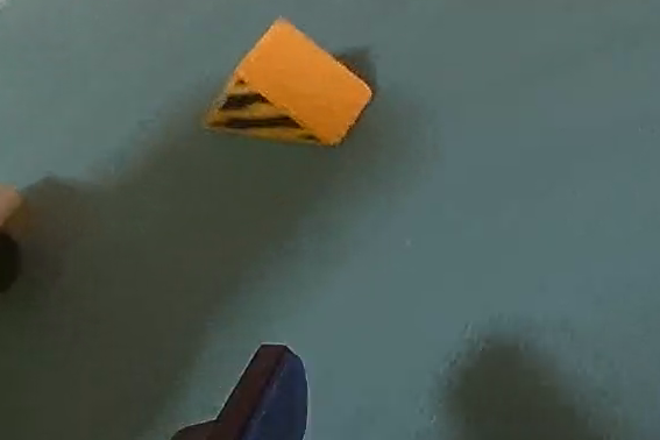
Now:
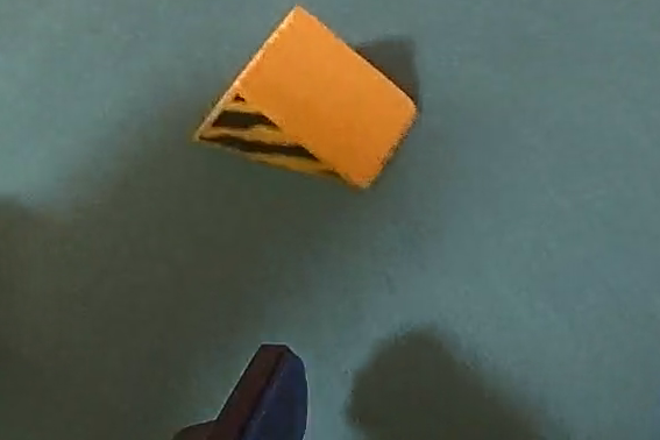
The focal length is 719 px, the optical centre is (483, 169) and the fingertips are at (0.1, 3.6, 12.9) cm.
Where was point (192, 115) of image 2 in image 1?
[202, 104]
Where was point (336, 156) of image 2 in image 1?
[314, 122]
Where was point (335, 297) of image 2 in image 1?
[322, 242]
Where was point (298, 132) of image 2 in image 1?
[284, 105]
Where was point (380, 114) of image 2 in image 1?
[345, 94]
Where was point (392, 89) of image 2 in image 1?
[354, 78]
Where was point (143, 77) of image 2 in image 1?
[157, 86]
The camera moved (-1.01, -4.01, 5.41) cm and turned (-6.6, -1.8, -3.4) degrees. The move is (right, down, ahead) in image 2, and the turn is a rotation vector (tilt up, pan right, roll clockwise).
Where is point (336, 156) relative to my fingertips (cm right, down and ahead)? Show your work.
Match in image 1: (314, 122)
Lens distortion: small
Without the rotation = (314, 122) rotated by (6.6, 1.8, 3.4) degrees = (341, 29)
Parallax in y = 29 − 156 = -127 px
Pixels from centre = 29 − 169 = -140 px
Depth = (focal length × move down − pixels from centre × move ahead) ÷ parallax = (719 × (-4.01) − (-140) × 5.41) ÷ (-127) = (-2883.19 − (-757.4)) ÷ (-127) = -2125.79 ÷ (-127) = 16.7 cm
Right of the camera = (x − centre x) × depth ÷ focal length = (336 − 483) × 16.7 ÷ 719 = -3.4 cm
Down from the camera = (y − centre y) × depth ÷ focal length = (156 − 169) × 16.7 ÷ 719 = -0.3 cm
From the fingertips = (right, down, depth) − fingertips = (-3.4, -0.3, 16.7) − (0.1, 3.6, 12.9) = (-3.5, -3.9, 3.8) cm
Would the fingertips close on that exact spot? no
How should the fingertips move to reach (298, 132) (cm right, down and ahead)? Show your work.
Match in image 1: (284, 105)
Lens distortion: small
Without the rotation = (284, 105) rotated by (6.6, 1.8, 3.4) degrees = (311, 10)
Parallax in y = 10 − 132 = -122 px
Pixels from centre = 10 − 169 = -159 px
Depth = (focal length × move down − pixels from centre × move ahead) ÷ parallax = (719 × (-4.01) − (-159) × 5.41) ÷ (-122) = (-2883.19 − (-860.19)) ÷ (-122) = -2023 ÷ (-122) = 16.6 cm
Right of the camera = (x − centre x) × depth ÷ focal length = (298 − 483) × 16.6 ÷ 719 = -4.3 cm
Down from the camera = (y − centre y) × depth ÷ focal length = (132 − 169) × 16.6 ÷ 719 = -0.9 cm
From the fingertips = (right, down, depth) − fingertips = (-4.3, -0.9, 16.6) − (0.1, 3.6, 12.9) = (-4.4, -4.5, 3.7) cm
Would the fingertips close on that exact spot? no
